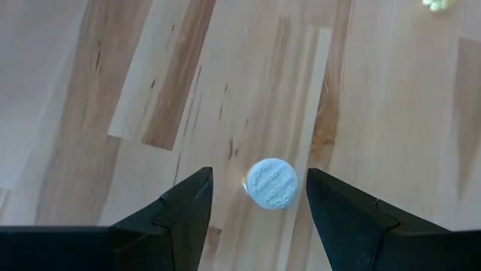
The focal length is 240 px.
The gripper tips — how far from the white-capped bottle?
a) 0.6 centimeters b) 1.2 centimeters c) 2.4 centimeters
Answer: c) 2.4 centimeters
